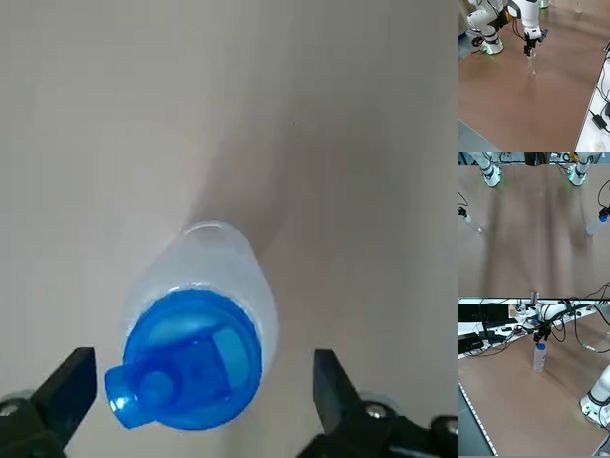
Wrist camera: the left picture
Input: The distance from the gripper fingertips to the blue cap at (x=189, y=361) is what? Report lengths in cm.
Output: around 1.0cm
